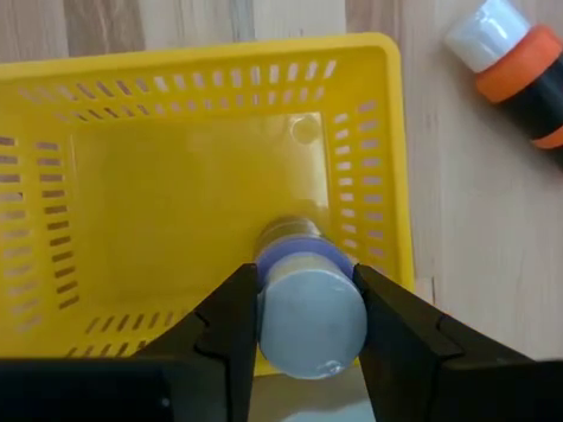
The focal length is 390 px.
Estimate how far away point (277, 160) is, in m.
0.186
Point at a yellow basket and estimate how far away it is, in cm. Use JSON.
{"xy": [32, 202], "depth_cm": 15.8}
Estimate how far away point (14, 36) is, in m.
0.178
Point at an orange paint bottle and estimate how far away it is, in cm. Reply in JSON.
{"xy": [554, 95], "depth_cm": 15.9}
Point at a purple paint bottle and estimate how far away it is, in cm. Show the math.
Position in the image: (302, 311)
Endpoints: (260, 300), (361, 296)
Span in pixels = sqrt((361 - 260)**2 + (300 - 296)**2) = 101 px
True span ~ 2.3 cm
Depth = focal length * true span / span in pixels = 390 * 2.3 / 101 = 8.9 cm
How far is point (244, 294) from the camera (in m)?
0.084
